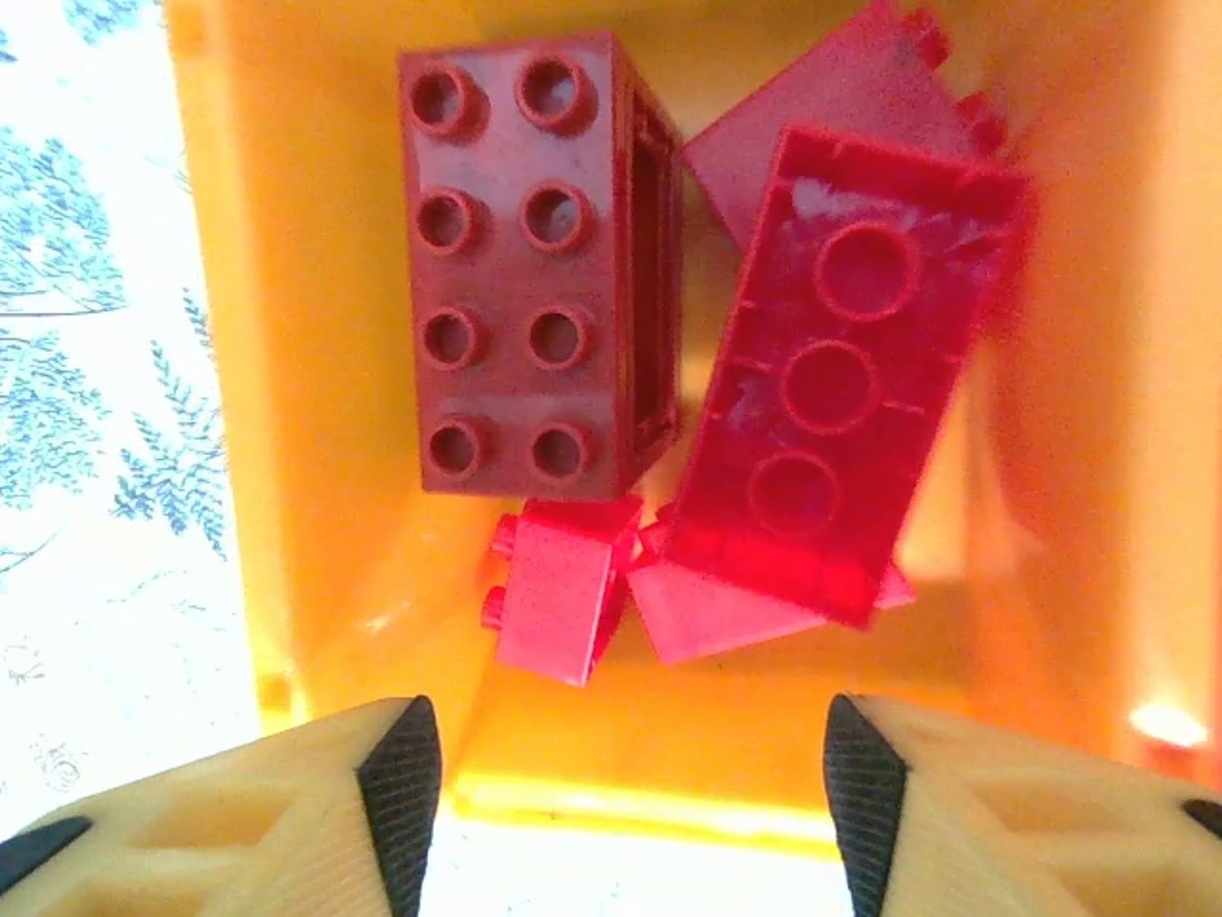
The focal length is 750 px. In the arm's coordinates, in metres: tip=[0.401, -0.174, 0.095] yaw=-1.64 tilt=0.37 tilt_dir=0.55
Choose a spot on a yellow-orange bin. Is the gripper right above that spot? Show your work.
Yellow-orange bin: at (1058, 554)
Where the gripper would land: (682, 613)
Gap right in the image ≈ 0.054 m
Gap up in the image ≈ 0.020 m
Image right, in the arm's axes = (cos(yaw), sin(yaw)) = (cos(-1.64), sin(-1.64)) = (-0.069, -0.998)
Image up, in the arm's axes = (-sin(yaw), cos(yaw)) = (0.998, -0.069)
Move = gap right × image right + gap up × image up = 0.054 × (-0.069, -0.998) + 0.020 × (0.998, -0.069) = (0.016, -0.055) m
Target = tip + move = (0.401, -0.174) + (0.016, -0.055) = (0.417, -0.229) m
Length of the move = √(0.016² + (-0.055)²) = 0.057 m
Lined up (within 0.02 m)? 0.057 ≥ 0.02, so no
